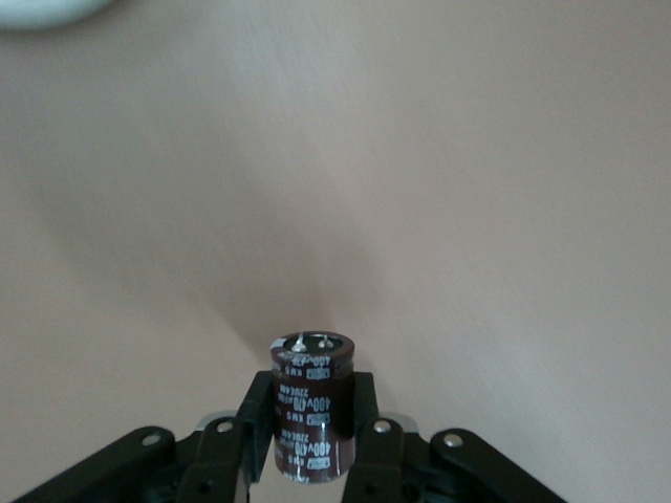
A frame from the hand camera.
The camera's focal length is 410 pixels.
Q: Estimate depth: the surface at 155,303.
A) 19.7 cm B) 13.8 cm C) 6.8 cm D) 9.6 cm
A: A
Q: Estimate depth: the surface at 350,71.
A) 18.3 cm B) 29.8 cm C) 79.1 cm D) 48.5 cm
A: A
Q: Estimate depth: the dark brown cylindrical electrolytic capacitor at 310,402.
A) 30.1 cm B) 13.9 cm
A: B
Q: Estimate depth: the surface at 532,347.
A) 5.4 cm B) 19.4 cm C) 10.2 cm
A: B
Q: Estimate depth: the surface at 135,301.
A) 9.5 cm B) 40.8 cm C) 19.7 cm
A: C
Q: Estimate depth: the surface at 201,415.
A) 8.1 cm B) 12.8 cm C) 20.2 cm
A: C
